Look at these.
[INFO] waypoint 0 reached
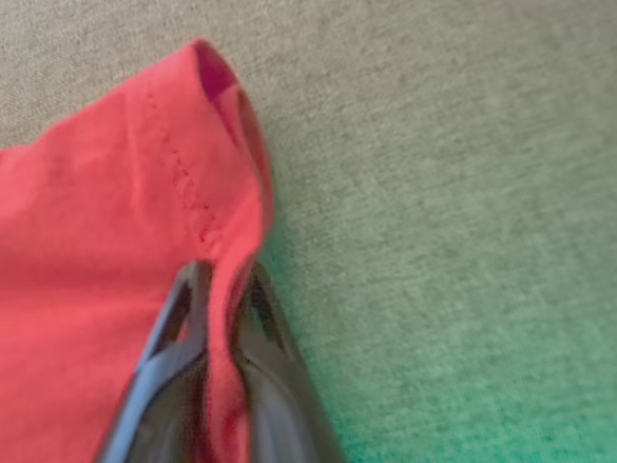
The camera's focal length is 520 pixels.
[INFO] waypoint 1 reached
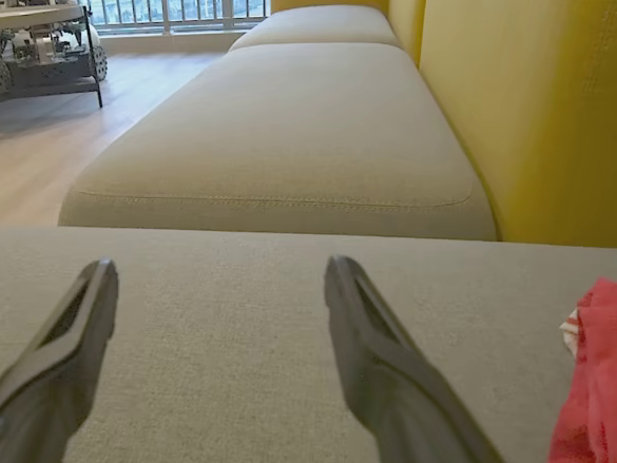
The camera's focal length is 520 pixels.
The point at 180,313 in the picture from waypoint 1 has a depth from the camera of 34.1 cm.
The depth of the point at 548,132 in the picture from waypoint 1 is 58.7 cm.
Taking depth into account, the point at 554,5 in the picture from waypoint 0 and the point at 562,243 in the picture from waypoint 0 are 4.7 cm apart.
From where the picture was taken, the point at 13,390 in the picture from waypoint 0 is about 9.1 cm away.
